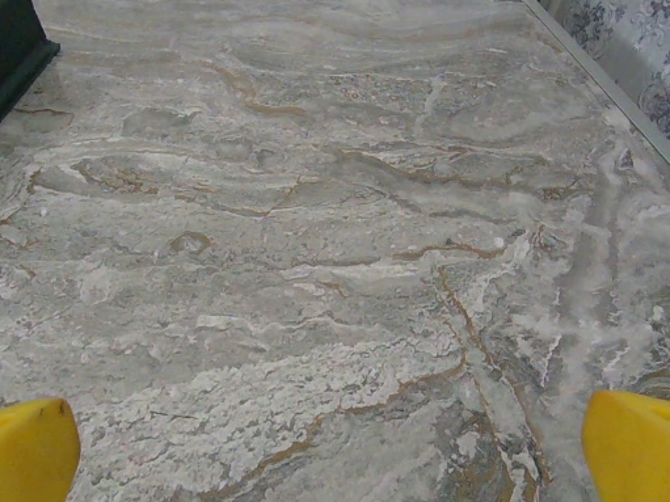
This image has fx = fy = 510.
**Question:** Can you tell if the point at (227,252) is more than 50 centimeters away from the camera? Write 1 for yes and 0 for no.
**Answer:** 0

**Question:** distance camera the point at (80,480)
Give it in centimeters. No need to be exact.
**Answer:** 14 centimeters

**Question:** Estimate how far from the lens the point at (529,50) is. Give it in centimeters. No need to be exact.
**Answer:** 31 centimeters

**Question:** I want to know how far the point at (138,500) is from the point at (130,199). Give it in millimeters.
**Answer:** 115 millimeters

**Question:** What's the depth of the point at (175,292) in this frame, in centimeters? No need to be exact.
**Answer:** 18 centimeters

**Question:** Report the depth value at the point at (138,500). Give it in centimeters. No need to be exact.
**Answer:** 14 centimeters

